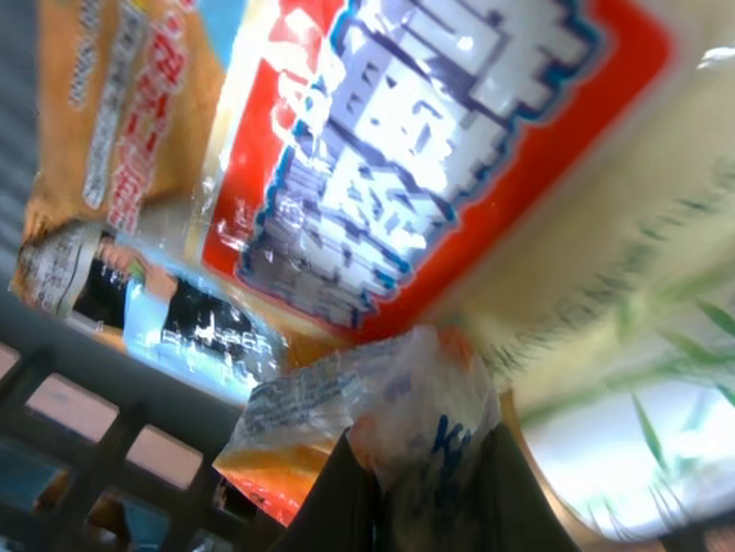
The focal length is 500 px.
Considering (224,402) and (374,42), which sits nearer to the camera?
(374,42)

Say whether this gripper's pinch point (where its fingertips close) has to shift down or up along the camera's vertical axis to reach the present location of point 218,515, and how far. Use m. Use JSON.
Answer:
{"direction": "down", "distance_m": 0.056}

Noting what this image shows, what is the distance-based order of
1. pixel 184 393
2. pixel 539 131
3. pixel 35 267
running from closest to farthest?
pixel 539 131 < pixel 35 267 < pixel 184 393

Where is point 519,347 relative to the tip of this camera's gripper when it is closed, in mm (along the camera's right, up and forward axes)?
(21, 20, -3)

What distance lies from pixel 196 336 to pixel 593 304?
0.099 meters

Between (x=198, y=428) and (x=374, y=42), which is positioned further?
(x=198, y=428)

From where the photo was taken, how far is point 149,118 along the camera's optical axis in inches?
3.52

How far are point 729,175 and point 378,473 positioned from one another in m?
0.064

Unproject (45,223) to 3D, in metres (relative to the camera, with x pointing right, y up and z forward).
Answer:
(-0.078, 0.013, 0.127)

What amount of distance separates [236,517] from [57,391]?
79mm

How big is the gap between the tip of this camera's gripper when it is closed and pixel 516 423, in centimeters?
3.4

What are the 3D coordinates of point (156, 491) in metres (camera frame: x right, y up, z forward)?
(-0.074, -0.076, 0.182)

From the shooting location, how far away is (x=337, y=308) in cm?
10.3

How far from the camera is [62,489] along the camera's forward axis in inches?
6.48

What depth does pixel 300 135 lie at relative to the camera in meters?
0.077

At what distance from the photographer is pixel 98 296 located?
134mm

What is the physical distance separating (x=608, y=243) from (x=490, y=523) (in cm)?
4.3

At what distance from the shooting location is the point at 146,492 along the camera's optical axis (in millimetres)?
179

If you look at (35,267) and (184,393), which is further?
(184,393)

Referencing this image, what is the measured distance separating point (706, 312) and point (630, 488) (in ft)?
0.135

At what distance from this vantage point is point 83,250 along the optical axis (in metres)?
0.126

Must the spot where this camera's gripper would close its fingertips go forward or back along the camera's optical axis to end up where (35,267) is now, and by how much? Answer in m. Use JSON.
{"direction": "forward", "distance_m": 0.040}

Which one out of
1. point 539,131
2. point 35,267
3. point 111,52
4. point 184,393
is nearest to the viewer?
point 539,131

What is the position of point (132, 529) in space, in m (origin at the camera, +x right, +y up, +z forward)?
(-0.078, -0.085, 0.172)

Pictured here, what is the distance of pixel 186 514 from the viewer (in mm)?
184

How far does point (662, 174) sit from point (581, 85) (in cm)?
1.8

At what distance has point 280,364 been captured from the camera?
13.2 cm
